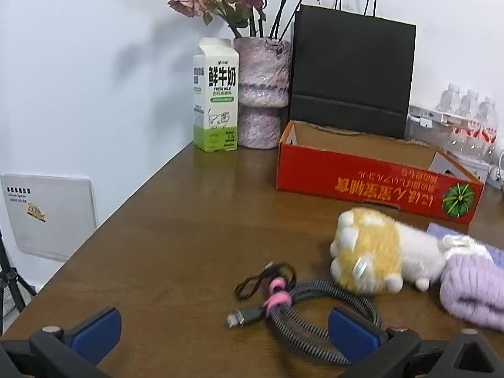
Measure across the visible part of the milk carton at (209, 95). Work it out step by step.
True size ≈ 8.7 cm
Edge pixels: (193, 95), (238, 95)
Size in the image = 238 - 193 = 45 px
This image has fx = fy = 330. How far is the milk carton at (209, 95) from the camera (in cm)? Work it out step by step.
Distance = focal length · true size / size in the image = 330 · 8.7 / 45 = 63.8 cm
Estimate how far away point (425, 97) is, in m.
0.64
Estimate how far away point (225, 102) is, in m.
0.60
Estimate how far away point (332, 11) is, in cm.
51.8
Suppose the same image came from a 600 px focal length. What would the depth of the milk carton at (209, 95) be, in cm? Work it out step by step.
Distance = focal length · true size / size in the image = 600 · 8.7 / 45 = 116.0 cm
